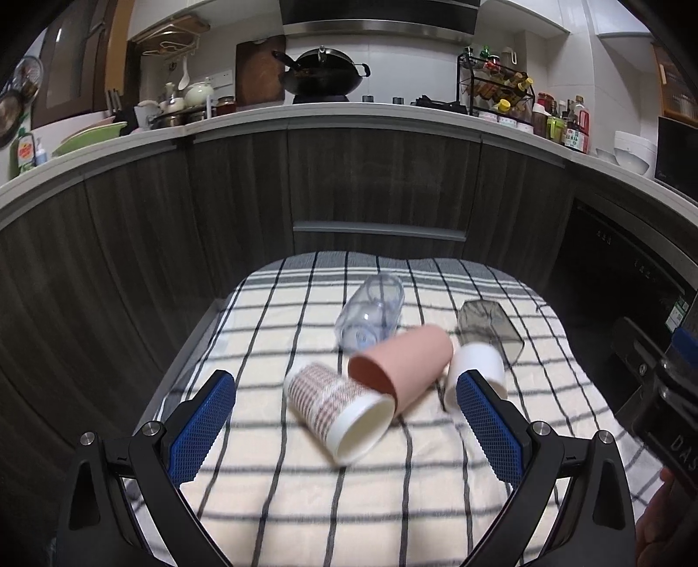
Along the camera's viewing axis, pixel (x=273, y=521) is 16.3 cm out.
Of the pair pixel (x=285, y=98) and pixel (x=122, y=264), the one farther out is pixel (x=285, y=98).
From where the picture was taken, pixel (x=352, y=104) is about 61.5 cm away.
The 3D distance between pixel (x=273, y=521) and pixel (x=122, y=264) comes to 71.2 cm.
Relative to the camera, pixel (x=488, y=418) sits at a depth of 7.6 cm.
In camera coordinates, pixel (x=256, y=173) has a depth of 77.4 cm.
